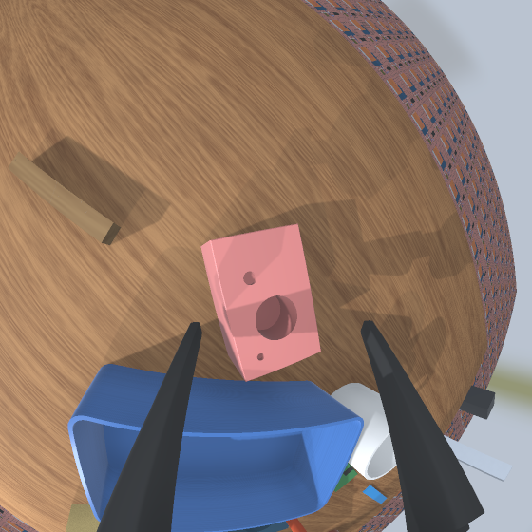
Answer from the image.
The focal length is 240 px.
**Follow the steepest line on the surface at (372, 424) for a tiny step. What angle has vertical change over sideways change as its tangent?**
90°

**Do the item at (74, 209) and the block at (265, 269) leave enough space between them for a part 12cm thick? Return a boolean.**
false

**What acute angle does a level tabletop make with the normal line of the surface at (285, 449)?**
90°

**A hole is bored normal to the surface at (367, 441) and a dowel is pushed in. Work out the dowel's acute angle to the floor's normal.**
90°

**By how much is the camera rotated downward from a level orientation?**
68°

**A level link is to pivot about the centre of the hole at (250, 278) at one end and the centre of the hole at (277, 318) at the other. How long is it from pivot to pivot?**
3cm

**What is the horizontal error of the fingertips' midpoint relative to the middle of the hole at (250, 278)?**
3cm

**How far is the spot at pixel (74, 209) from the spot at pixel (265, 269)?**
13cm

